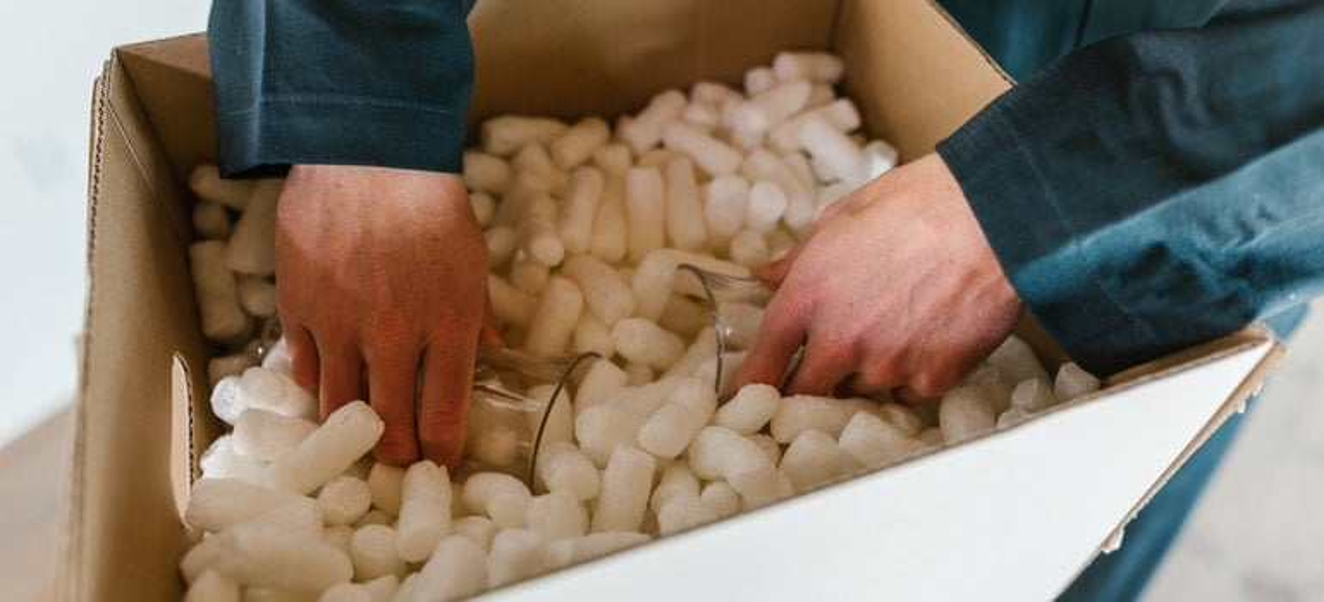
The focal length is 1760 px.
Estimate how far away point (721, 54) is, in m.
0.908
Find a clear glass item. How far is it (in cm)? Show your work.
Location: (504, 405)
Opposite edges: (257, 346), (566, 418)
Size in the image = √((566 − 257)² + (418 − 346)²) = 317 px
Real size ≈ 13.0 cm
Depth = focal length × real size / size in the image = 1760 × 13.0 / 317 = 72.2 cm
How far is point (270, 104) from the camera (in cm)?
70.8
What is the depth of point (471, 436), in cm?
71.7
